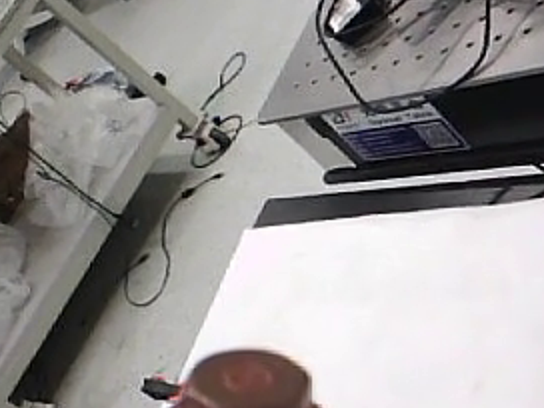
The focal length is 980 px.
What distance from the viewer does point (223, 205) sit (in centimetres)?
263.0

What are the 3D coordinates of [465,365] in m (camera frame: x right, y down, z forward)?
(0.123, 0.103, 0.628)

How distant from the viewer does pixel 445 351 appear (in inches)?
25.52

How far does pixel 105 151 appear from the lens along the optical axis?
277.2cm

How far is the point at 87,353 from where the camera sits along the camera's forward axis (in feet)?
8.731

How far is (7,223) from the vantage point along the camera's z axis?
295.0cm

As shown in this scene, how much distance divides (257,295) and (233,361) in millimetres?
738

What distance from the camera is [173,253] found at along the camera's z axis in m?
2.657

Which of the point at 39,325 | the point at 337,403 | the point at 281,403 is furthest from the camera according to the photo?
the point at 39,325

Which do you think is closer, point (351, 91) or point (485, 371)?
point (485, 371)

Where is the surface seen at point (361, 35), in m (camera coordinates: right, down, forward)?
(0.076, -0.145, 0.867)

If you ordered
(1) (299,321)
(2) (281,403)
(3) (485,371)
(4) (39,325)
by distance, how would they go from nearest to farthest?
(2) (281,403)
(3) (485,371)
(1) (299,321)
(4) (39,325)

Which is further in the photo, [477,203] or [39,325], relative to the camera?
[39,325]

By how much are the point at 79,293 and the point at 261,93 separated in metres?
0.798

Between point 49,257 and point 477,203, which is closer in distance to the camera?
point 477,203

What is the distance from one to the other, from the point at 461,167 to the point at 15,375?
2.002m

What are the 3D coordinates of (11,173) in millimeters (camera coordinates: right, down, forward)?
(-789, -93, 2974)

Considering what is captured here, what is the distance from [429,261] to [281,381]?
622 millimetres

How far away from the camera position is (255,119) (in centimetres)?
279.9

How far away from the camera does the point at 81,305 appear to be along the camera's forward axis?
285.8 cm

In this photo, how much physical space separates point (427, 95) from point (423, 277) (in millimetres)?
143

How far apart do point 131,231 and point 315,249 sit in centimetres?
215.7

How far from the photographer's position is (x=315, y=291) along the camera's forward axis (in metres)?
0.786
